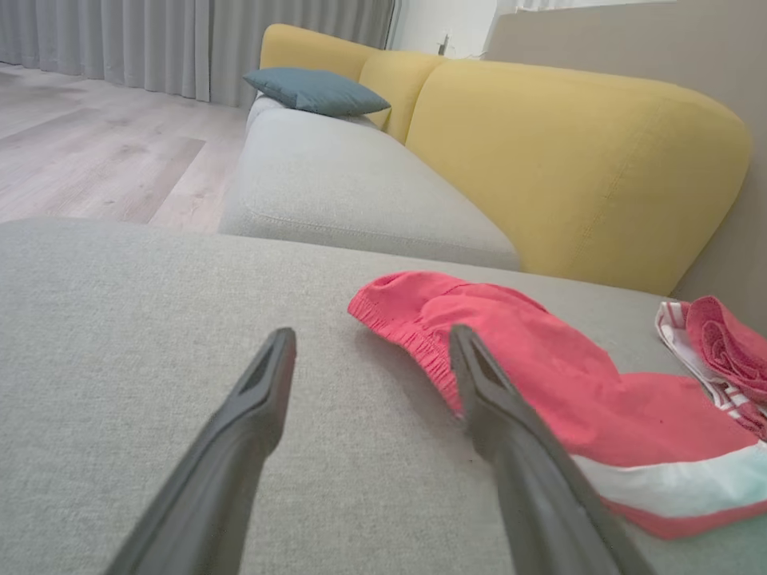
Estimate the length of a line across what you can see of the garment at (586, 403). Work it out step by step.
Actual size ≈ 30.7 cm
Edge pixels: (384, 277), (761, 512)
Size in pixels = √((761 - 384)² + (512 - 277)²) = 444 px
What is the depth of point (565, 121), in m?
0.74
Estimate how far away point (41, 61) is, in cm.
287.7
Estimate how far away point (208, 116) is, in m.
2.76
